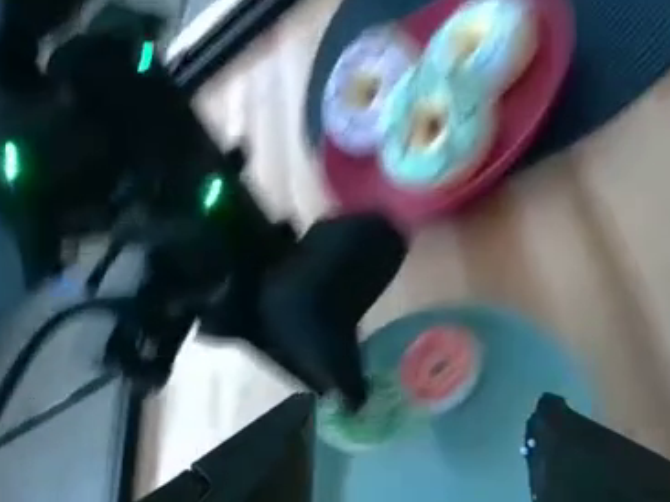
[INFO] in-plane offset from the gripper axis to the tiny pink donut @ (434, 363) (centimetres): right: 2.2; down: 7.8
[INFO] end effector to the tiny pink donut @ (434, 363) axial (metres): 0.208
